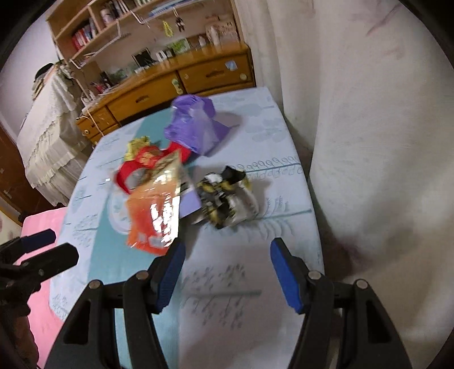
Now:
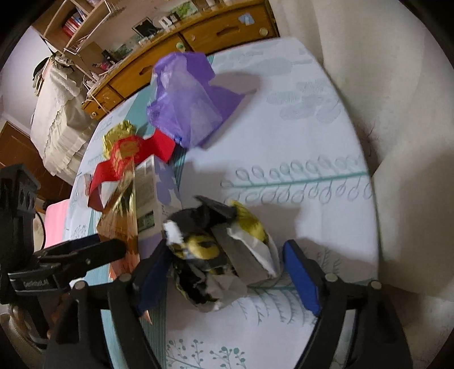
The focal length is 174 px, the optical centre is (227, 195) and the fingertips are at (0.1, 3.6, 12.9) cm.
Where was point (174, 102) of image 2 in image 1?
[191, 127]
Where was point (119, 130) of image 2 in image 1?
[141, 141]
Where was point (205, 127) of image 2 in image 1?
[209, 143]
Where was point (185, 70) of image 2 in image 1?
[202, 109]
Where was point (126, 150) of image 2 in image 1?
[154, 152]
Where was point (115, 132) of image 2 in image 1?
[139, 142]
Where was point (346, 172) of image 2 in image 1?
[287, 163]
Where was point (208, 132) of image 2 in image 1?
[210, 147]
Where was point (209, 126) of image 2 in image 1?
[212, 144]
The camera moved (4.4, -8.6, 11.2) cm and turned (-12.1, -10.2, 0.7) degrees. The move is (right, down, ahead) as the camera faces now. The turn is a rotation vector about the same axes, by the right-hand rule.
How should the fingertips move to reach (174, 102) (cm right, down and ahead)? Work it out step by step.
Match in image 1: (191, 127)
Lens distortion: too large to triangulate
Depth ≈ 14.9 cm
Right of the camera ≈ -5.3 cm
Down from the camera ≈ -9.2 cm
Offset = (right, down, depth) − fingertips = (-5.3, -9.2, 14.9) − (0.1, 3.6, 12.9) = (-5.4, -12.8, 2.0) cm
Between the fingers? no
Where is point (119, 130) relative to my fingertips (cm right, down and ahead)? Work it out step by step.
Match in image 1: (141, 141)
Lens distortion: too large to triangulate
Depth ≈ 23.3 cm
Right of the camera ≈ -18.0 cm
Down from the camera ≈ -10.7 cm
Offset = (right, down, depth) − fingertips = (-18.0, -10.7, 23.3) − (0.1, 3.6, 12.9) = (-18.1, -14.3, 10.4) cm
Between the fingers? no
